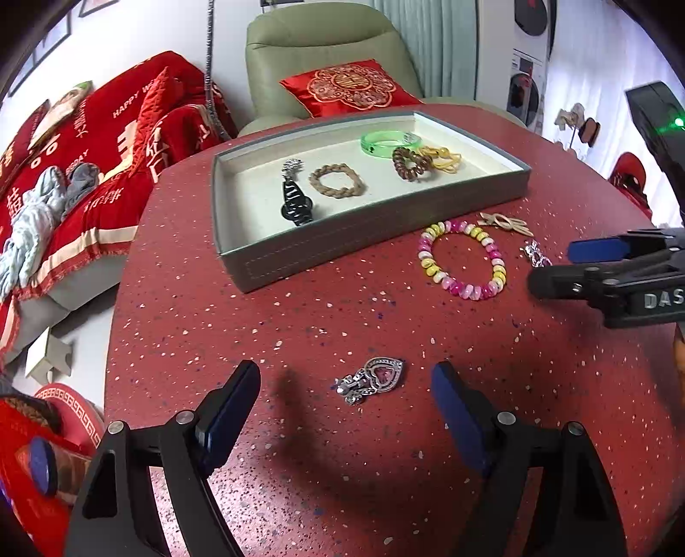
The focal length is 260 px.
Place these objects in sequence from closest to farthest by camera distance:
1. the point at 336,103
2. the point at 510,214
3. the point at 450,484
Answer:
the point at 450,484 < the point at 510,214 < the point at 336,103

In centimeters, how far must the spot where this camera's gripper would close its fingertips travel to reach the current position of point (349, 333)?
2.0

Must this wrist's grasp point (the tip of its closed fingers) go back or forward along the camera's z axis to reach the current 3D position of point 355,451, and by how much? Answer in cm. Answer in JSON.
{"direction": "back", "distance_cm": 2.3}

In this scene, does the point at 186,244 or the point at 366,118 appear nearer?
the point at 186,244

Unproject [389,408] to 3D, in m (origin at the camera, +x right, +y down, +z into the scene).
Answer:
(0.022, 0.056, 0.119)

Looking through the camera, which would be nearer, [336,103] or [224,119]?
[336,103]

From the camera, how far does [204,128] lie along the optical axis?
1.864 ft

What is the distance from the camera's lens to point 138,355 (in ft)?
0.48

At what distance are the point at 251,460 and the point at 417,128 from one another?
43.0 cm

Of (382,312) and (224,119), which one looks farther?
(224,119)

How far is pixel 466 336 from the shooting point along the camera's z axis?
138mm

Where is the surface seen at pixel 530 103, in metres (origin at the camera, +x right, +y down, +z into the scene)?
(1.379, -1.409, 1.211)

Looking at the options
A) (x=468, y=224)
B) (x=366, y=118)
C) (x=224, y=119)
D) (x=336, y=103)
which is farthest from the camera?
(x=224, y=119)

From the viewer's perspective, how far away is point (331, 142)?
12.28 inches

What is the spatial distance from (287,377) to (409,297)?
85 mm

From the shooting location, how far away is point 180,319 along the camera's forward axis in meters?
0.16

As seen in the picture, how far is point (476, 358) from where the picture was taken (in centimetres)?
12.9

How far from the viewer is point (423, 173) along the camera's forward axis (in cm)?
24.4

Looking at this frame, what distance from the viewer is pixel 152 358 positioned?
0.471ft

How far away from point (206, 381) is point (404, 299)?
128 millimetres

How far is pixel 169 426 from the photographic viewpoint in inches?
2.37

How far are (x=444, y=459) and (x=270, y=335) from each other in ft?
0.38

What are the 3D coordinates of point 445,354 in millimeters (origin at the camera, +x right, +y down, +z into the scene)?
(54, 33, 133)

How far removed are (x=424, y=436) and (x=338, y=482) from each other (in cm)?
4.6

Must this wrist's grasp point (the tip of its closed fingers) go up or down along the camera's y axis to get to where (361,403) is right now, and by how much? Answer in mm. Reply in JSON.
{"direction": "down", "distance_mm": 19}

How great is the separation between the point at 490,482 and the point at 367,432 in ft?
0.25

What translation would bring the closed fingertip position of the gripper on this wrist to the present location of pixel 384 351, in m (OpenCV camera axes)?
(0.021, -0.004, 0.007)
